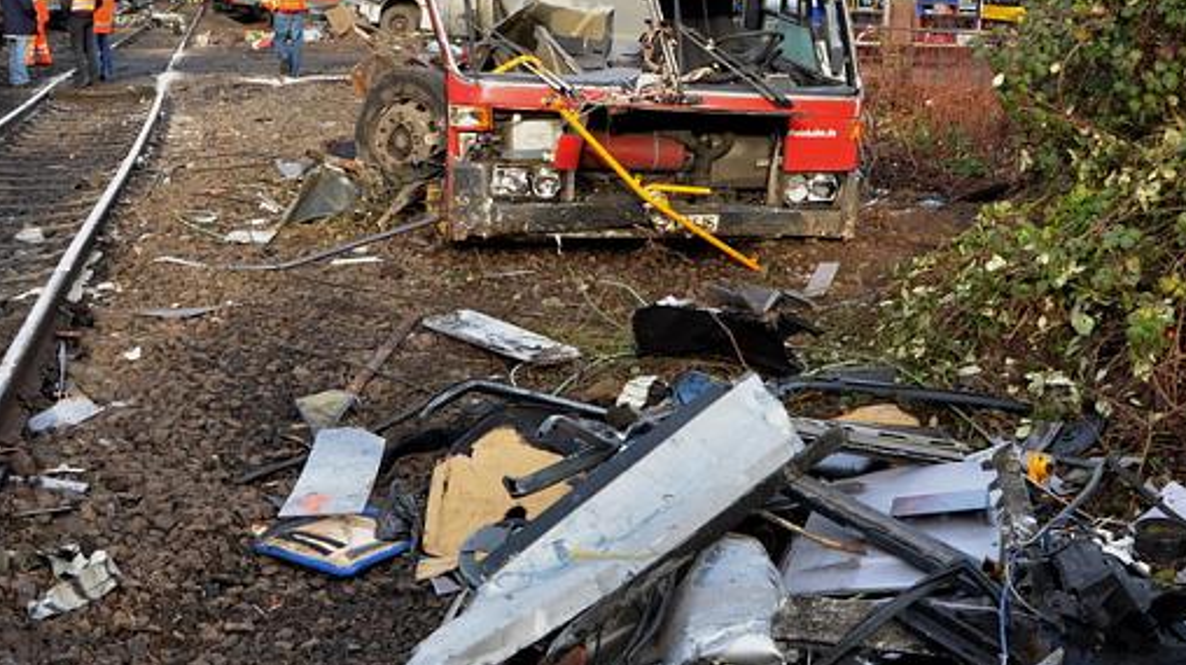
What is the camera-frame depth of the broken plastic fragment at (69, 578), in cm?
423.4
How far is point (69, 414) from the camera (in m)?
5.78
